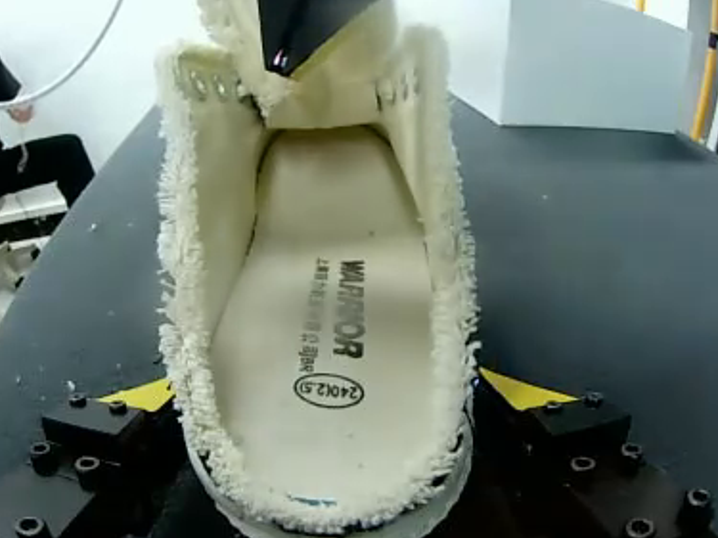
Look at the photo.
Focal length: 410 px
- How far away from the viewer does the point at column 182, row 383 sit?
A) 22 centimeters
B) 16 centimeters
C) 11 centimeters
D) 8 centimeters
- D)
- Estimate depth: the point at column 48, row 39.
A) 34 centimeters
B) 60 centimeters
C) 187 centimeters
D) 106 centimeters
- D)
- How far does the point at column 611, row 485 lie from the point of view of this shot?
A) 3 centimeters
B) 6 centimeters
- B)
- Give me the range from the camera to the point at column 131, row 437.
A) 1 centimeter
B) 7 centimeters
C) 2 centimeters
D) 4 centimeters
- B)
